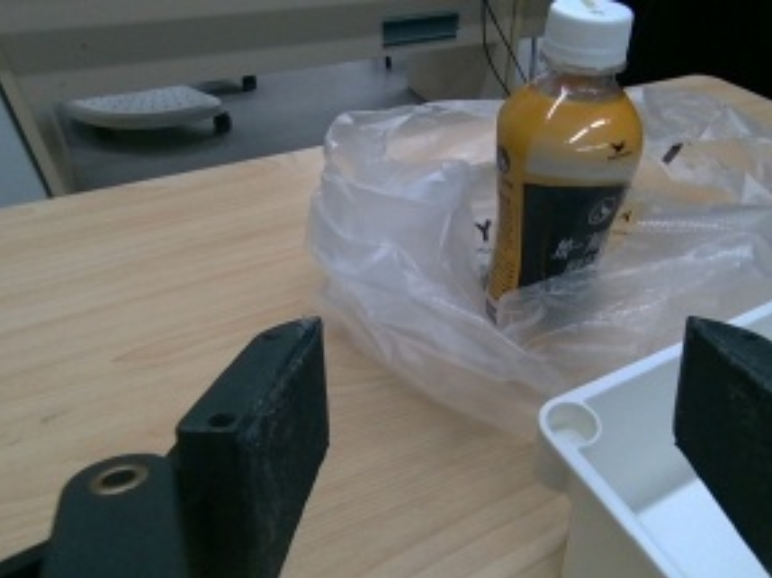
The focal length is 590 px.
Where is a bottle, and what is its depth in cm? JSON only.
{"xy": [565, 171], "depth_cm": 21.7}
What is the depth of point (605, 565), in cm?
18.1
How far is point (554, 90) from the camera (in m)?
0.214
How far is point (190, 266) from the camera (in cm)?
35.3
